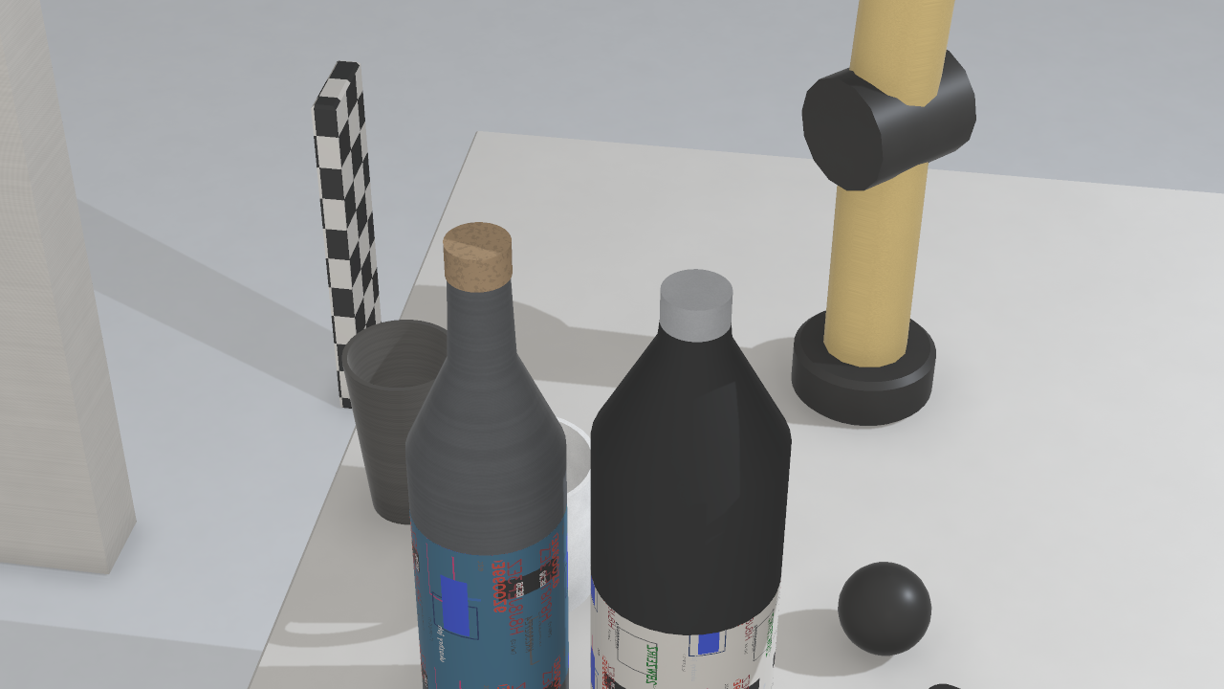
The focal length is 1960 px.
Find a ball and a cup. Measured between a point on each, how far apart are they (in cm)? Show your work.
Ball: pixel (885, 609), depth ≈ 104.3 cm
Cup: pixel (390, 409), depth ≈ 109.5 cm
Gap across the image ≈ 28.8 cm
Depth gap = 109.5 - 104.3 = 5.2 cm
Total distance = √(gap across the image² + depth gap²) = √(28.8² + 5.2²) = 29.3 cm
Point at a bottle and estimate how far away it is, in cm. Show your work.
Location: (488, 493)
Opposite edges: (405, 457), (565, 454)
Size in the image = √((565 - 405)² + (457 - 454)²) = 160 px
Physical size ≈ 7.4 cm
Depth = focal length · physical size / size in the image = 1960 · 7.4 / 160 = 90.7 cm
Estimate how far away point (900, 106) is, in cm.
111.0
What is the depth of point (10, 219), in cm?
205.8
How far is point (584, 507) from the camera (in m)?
1.07
